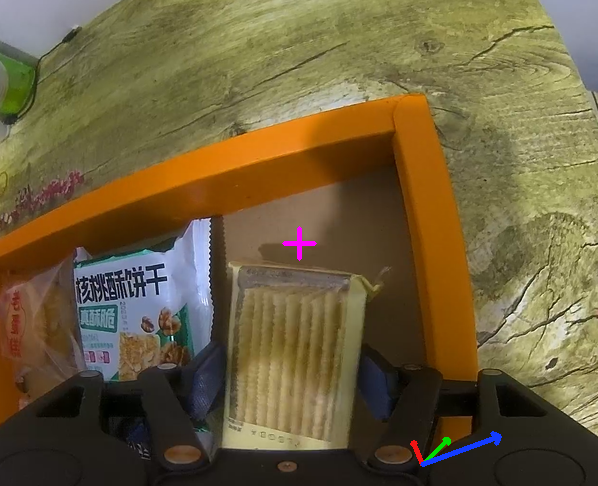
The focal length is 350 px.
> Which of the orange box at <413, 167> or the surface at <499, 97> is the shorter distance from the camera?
The orange box at <413, 167>.
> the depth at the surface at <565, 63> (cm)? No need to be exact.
15 cm.
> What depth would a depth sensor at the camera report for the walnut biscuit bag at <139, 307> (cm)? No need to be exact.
18 cm.
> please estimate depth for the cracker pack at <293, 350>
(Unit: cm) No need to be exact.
12 cm.
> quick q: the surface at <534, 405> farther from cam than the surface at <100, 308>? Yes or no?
No.
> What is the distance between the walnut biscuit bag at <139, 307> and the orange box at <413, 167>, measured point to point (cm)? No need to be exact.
15 cm.
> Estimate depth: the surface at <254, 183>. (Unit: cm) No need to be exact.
17 cm.
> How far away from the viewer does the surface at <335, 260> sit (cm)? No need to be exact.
18 cm.
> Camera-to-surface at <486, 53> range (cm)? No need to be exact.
17 cm.
